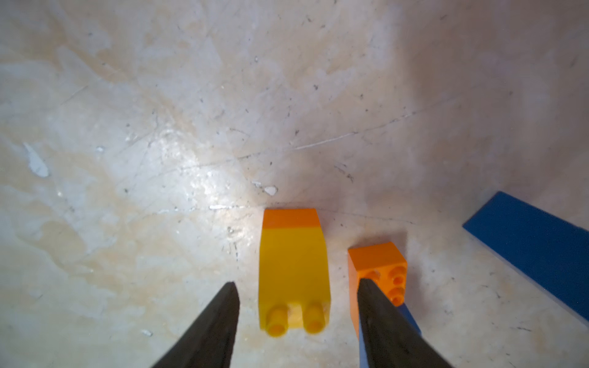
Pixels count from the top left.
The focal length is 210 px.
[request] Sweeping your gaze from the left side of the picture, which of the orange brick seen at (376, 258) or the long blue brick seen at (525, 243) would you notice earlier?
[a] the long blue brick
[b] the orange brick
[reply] [b]
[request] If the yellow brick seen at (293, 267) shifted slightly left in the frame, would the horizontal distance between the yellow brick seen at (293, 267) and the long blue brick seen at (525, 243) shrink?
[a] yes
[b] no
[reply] [b]
